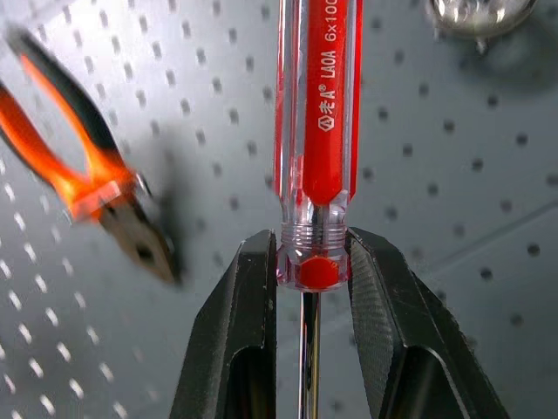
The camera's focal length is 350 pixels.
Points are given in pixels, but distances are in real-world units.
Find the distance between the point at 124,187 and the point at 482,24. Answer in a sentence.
The point at 124,187 and the point at 482,24 are 21.5 cm apart.
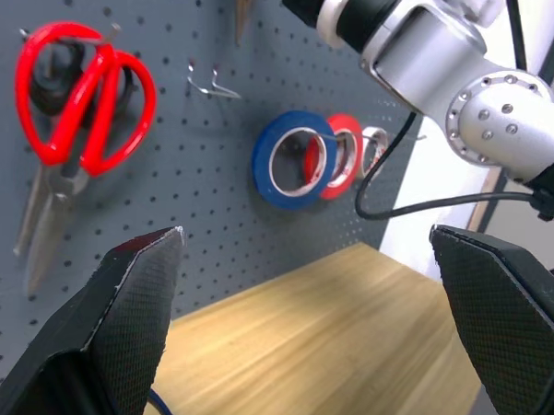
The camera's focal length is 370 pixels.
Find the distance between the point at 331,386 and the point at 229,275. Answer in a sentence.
The point at 331,386 and the point at 229,275 are 17.6 cm apart.
